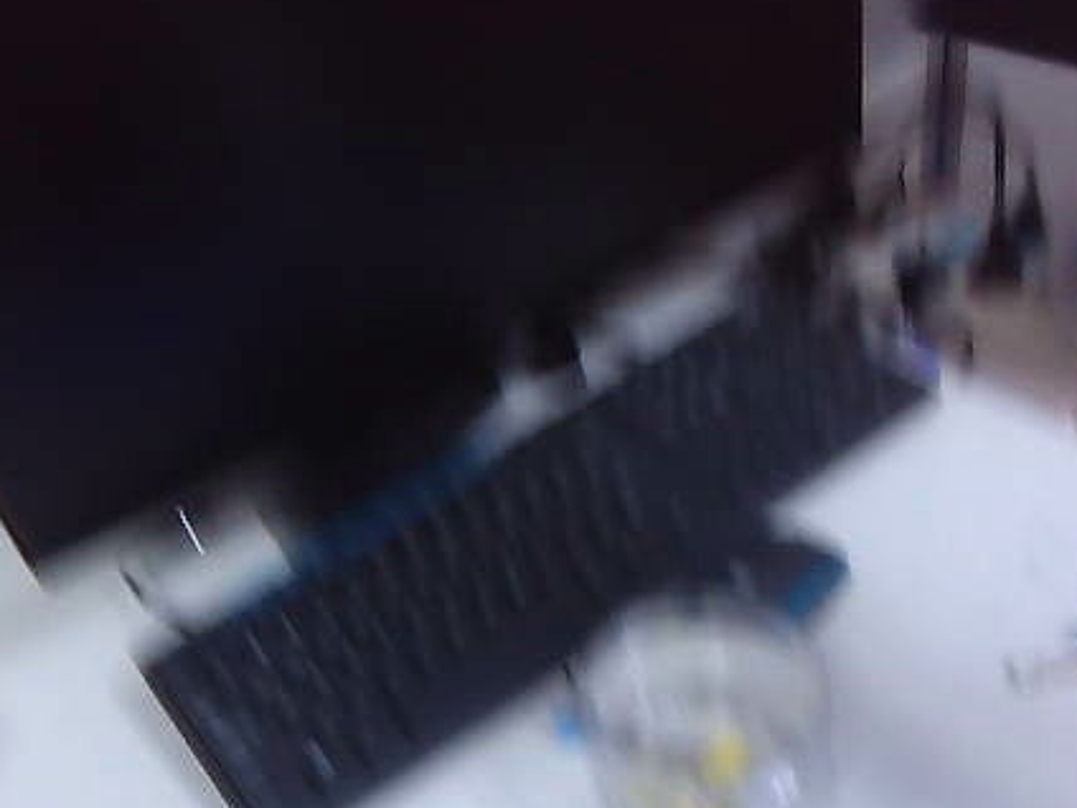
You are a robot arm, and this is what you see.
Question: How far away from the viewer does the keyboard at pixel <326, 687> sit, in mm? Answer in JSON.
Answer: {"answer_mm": 550}

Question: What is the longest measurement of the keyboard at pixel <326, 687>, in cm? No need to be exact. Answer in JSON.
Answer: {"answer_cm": 42}

